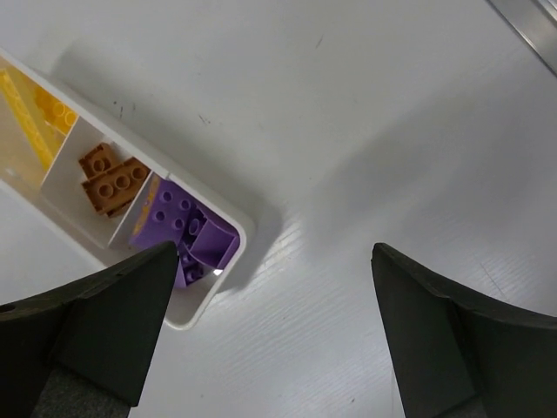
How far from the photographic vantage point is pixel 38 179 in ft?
1.033

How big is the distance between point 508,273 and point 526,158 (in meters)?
0.090

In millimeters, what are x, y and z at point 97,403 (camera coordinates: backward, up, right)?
(-88, -51, -49)

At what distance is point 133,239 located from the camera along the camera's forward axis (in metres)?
0.256

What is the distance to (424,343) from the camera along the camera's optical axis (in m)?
0.092

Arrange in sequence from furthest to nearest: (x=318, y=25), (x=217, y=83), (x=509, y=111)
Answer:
(x=217, y=83), (x=318, y=25), (x=509, y=111)

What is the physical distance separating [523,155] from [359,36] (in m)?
0.159

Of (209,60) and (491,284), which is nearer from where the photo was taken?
(491,284)

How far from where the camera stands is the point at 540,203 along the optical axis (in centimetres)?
25.6

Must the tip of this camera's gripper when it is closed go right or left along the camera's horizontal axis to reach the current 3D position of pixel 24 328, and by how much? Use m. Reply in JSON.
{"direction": "left", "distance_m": 0.043}

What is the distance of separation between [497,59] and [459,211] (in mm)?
119

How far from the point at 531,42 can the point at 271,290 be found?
28.3cm

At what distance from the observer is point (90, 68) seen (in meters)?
0.330

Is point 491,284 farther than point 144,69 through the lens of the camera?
No

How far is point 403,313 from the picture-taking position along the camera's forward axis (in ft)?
0.356

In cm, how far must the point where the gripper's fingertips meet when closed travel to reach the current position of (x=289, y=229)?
14.7

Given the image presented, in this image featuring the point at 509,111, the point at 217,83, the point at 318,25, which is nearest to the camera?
the point at 509,111

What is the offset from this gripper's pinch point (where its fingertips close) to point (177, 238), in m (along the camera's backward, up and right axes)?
(-0.122, -0.006, -0.081)

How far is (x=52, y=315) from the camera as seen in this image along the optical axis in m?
0.072

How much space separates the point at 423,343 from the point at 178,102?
0.290 metres

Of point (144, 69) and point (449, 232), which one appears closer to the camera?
point (449, 232)

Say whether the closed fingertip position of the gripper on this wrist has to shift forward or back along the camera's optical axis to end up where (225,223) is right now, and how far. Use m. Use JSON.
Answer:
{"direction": "forward", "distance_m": 0.109}

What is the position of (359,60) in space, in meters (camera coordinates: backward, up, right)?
(-0.278, 0.119, 0.060)

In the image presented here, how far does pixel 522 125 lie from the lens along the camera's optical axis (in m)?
0.256

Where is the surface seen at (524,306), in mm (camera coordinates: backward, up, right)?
(-261, -77, 184)

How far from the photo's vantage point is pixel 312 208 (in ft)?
0.956

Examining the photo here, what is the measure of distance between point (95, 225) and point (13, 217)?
12.6 cm
